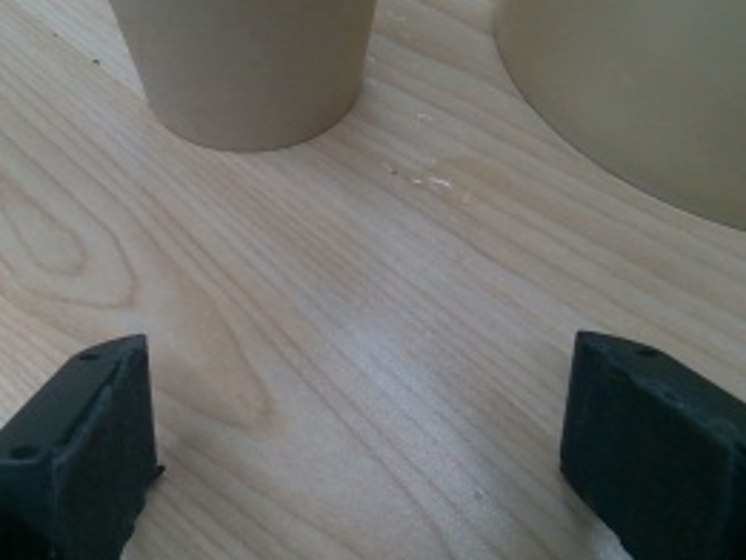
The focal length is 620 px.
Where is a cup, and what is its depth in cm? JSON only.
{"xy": [250, 50], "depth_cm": 11.7}
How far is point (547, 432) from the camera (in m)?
0.107
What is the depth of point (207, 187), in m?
0.135
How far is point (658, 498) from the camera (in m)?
0.069
